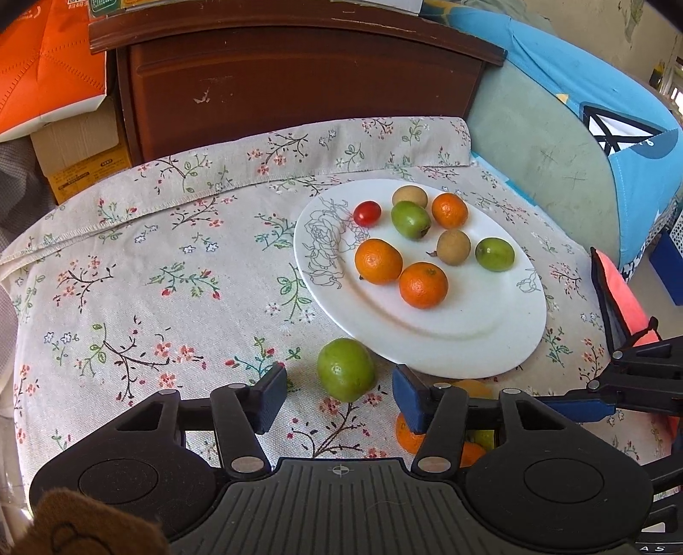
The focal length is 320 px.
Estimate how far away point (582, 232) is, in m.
0.322
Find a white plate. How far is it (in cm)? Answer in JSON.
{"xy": [489, 320], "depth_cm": 20.8}
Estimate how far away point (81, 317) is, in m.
0.160
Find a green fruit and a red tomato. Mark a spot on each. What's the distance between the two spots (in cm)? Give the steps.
Green fruit: pixel (345, 363), depth: about 15.2 cm
Red tomato: pixel (366, 214), depth: about 23.9 cm
Difference in the image plane: about 9.6 cm
Depth difference = 23.9 - 15.2 = 8.7 cm
Total distance = sqrt(difference in the image plane^2 + depth difference^2) = sqrt(9.6^2 + 8.7^2) = 13.0 cm
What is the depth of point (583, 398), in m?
0.124
